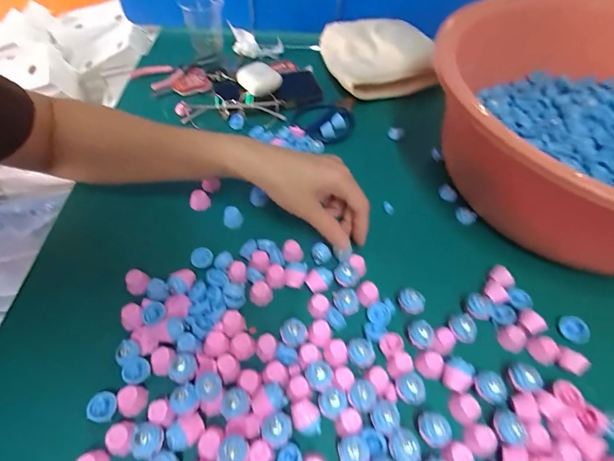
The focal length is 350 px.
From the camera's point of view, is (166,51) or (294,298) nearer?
(294,298)

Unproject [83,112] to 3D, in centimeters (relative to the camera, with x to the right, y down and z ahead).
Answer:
(-20.1, -10.6, 31.6)

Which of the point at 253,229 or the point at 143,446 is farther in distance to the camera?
the point at 253,229

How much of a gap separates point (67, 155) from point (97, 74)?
0.506m

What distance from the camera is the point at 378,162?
0.464m

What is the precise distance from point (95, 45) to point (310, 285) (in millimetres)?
780

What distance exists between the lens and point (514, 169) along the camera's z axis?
0.268 meters

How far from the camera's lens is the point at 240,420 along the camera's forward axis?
10.18 inches

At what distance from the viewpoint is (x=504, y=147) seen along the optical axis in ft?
0.848

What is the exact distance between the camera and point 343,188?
1.005 ft

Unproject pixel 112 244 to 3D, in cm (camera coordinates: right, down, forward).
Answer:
(-20.1, 1.5, 36.3)

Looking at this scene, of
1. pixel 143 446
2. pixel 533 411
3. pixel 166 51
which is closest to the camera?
pixel 143 446

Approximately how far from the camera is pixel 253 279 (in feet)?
1.029

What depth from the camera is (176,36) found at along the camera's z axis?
0.637 meters

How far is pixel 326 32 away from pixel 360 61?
0.079 m

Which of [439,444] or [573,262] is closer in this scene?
[439,444]

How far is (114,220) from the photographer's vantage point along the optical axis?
37.1 cm

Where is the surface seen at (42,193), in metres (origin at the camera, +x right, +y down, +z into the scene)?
(-0.551, -0.076, 0.730)

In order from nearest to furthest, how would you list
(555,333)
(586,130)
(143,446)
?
(143,446), (555,333), (586,130)

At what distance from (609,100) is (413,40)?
0.865 ft

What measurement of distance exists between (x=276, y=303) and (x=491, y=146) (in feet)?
0.710

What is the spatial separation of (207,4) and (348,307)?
52.3 centimetres

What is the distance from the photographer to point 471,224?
0.379 m
